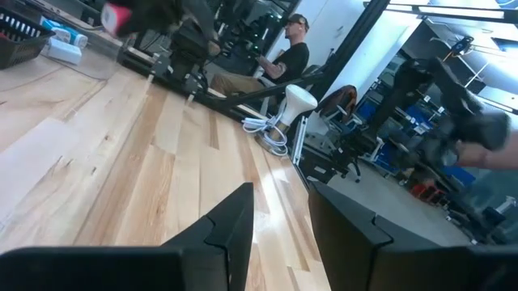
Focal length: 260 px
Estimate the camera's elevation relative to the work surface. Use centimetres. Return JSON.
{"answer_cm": 23.7}
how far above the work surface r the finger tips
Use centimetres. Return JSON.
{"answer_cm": 19.0}
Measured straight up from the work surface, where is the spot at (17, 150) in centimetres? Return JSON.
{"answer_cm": 0.0}
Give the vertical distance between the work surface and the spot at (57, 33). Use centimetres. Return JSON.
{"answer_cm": 4.8}
